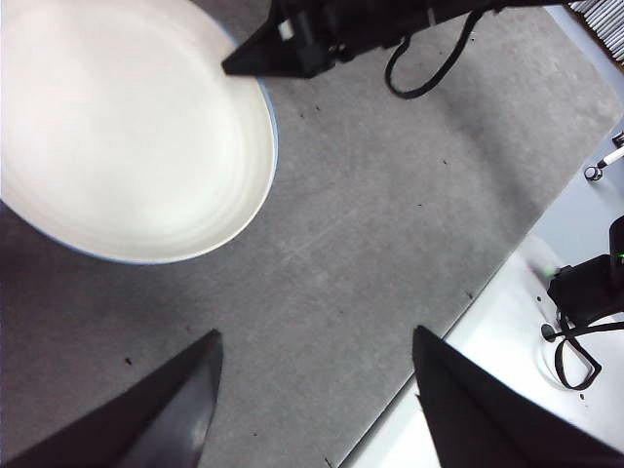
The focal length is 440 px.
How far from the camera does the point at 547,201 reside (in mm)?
581

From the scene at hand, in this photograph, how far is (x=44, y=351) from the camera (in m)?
0.275

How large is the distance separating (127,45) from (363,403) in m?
0.310

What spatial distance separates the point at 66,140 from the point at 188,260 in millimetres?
118

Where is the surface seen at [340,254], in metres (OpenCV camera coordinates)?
(0.020, 0.019, 0.404)

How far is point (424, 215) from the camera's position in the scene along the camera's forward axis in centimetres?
47.2

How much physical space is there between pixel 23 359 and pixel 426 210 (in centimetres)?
37.4

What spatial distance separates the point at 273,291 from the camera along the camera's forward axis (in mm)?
361

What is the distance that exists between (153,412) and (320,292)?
0.984 feet

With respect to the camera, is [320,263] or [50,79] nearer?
[50,79]

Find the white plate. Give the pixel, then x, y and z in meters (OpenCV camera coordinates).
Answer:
[118,128], at (-0.127, -0.067, 0.280)

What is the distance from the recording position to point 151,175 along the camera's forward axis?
0.938 ft

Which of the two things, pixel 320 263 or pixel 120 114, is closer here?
pixel 120 114

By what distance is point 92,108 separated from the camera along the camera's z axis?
0.274 meters

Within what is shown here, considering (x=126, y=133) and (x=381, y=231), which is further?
(x=381, y=231)

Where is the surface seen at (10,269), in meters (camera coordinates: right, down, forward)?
(-0.198, 0.022, 0.285)

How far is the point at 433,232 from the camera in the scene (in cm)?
46.7

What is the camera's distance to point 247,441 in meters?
0.307
